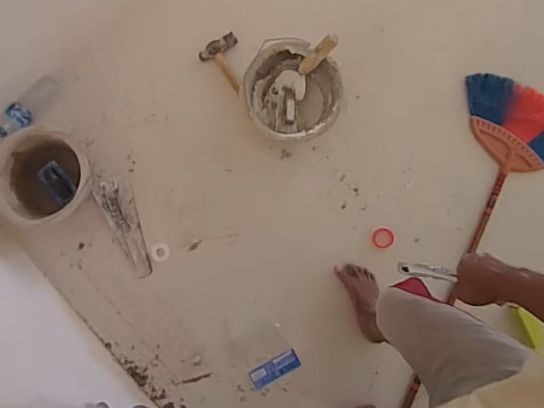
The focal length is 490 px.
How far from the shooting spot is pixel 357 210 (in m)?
1.38

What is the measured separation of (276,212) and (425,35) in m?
0.65

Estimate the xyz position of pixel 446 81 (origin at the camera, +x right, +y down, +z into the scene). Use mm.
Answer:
(483, -340, 1377)

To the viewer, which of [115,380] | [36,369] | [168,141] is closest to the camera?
[36,369]

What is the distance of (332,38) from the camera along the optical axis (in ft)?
3.89

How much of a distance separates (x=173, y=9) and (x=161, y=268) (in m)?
0.72

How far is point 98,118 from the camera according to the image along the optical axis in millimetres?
1399

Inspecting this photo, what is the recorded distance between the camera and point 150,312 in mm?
1373

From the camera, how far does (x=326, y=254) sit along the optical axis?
4.522 ft

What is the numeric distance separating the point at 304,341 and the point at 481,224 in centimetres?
57.4

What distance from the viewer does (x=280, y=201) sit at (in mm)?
1395

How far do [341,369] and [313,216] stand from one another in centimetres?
42.1

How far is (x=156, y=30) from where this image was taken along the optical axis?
4.410 ft

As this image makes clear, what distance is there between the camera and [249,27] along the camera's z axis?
1.41 meters

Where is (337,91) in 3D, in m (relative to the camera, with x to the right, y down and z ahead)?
(0.165, -0.286, 1.260)

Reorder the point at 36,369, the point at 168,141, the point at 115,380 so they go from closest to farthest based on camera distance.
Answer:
the point at 36,369 < the point at 115,380 < the point at 168,141

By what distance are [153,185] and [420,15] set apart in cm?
90.2

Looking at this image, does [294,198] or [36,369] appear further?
[294,198]

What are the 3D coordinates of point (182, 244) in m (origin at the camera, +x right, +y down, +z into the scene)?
(-0.255, 0.115, 1.388)

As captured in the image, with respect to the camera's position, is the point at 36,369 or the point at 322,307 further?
the point at 322,307

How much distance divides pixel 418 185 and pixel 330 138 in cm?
27.6

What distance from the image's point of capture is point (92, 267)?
1399mm
